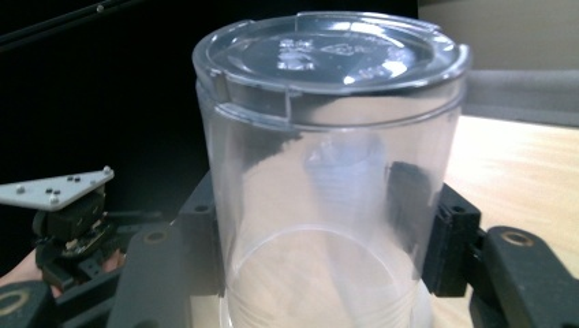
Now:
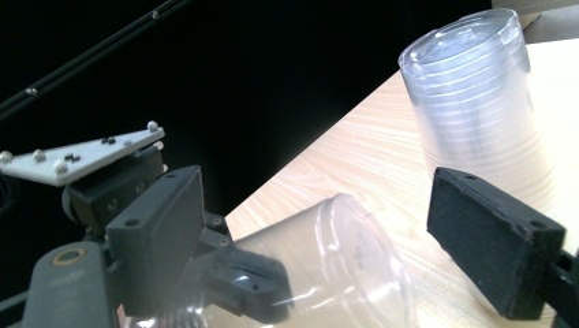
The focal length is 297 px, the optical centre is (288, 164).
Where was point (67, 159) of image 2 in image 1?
moved
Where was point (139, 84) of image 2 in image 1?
[72, 78]
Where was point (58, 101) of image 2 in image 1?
out of view
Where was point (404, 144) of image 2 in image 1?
hidden
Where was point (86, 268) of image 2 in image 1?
on the gripper
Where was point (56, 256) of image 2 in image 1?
on the gripper
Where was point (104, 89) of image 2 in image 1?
[26, 78]
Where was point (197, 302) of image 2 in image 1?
out of view
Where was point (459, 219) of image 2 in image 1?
on the gripper
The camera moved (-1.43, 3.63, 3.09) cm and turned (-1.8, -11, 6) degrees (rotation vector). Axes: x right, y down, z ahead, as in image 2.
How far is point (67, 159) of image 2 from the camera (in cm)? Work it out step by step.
Same point in image 1: it moved, so can't triangulate
Estimated depth ≈ 16.4 cm
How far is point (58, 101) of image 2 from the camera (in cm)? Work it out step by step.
Same point in image 1: out of view, so can't triangulate
Estimated depth ≈ 93.3 cm
